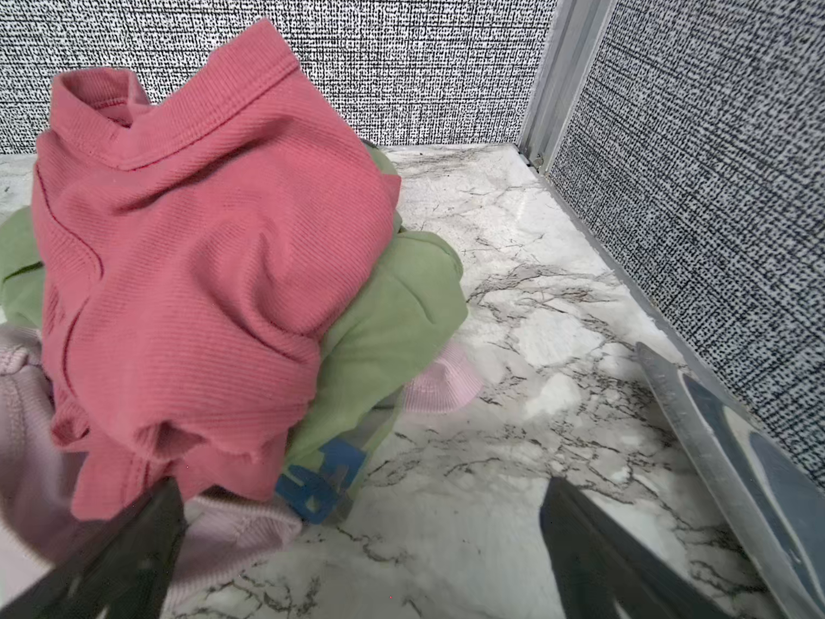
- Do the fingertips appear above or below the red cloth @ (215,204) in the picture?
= below
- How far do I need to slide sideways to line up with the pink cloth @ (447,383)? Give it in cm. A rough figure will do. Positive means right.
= +5
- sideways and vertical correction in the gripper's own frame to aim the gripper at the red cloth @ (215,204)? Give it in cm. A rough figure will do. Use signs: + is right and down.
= [-5, -6]
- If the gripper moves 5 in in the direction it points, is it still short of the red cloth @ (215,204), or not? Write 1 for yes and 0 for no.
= 0
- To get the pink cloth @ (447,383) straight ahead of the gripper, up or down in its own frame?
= down
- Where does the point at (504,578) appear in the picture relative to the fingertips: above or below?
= below
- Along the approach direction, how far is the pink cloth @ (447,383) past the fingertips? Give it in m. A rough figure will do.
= 0.10
